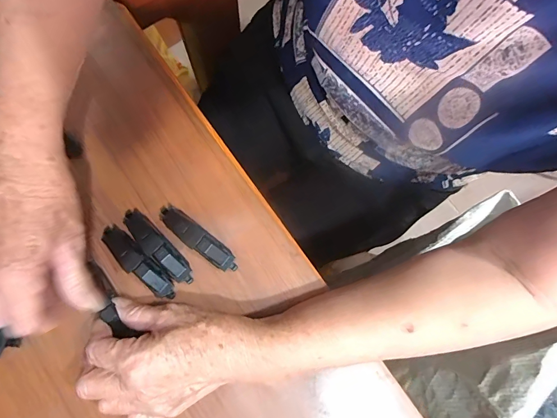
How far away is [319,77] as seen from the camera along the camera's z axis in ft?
1.182

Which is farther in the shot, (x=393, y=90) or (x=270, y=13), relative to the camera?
(x=270, y=13)

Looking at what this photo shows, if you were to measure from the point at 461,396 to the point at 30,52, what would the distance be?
0.562 meters

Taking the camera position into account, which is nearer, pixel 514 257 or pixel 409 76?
pixel 514 257

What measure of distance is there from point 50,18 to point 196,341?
0.233 meters

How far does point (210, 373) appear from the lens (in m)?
0.260

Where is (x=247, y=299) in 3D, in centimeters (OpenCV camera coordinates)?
(-2.8, 8.0, 31.7)

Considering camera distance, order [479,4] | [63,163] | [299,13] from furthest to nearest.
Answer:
[299,13], [63,163], [479,4]

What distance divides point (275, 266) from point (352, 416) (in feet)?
0.453

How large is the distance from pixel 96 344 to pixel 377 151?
1.023 ft

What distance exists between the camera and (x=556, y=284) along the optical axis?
0.783 ft

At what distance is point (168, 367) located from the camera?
251 millimetres

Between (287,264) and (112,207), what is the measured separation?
168mm

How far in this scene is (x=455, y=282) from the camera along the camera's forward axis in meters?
0.261

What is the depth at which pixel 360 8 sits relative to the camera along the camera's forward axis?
0.262 meters

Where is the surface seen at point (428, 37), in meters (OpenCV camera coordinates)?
(0.100, -0.114, 0.243)

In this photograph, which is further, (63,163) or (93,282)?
(93,282)

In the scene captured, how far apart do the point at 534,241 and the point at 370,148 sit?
17.7 centimetres

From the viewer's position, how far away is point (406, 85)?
0.292 m

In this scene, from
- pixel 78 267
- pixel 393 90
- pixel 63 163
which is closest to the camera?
pixel 63 163

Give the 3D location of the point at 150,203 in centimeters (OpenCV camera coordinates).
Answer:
(-11.8, -0.5, 32.6)

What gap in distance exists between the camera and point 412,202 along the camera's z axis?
456 mm

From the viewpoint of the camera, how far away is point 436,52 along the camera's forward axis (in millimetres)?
246
